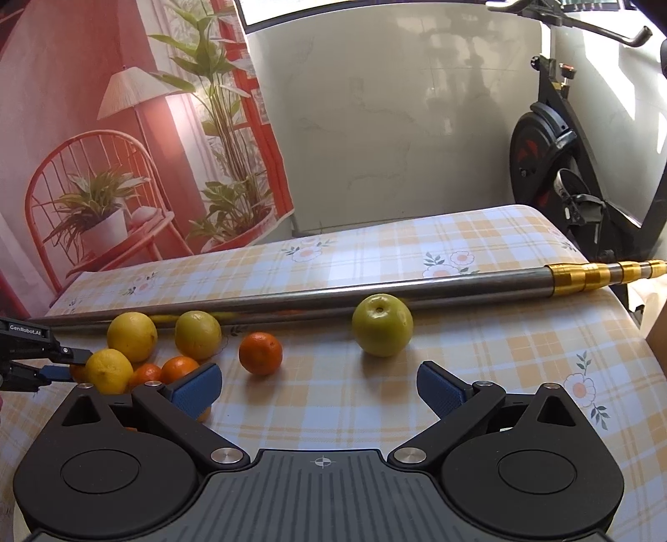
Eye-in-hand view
If this photo were printed on clear film and viewed from the back, would the green apple seen at x=380, y=320 be on the right or left of the long metal pole seen at x=561, y=279?
right
A hand sweeping in sideways from the right side of the frame would come level with which one first, the green apple seen at x=380, y=320 or the yellow-green fruit seen at x=198, y=334?
the green apple
If this photo were printed on thin paper and viewed through the back against a light, would the long metal pole seen at x=561, y=279 appear to the right or left of the yellow-green fruit seen at x=198, y=334?
left
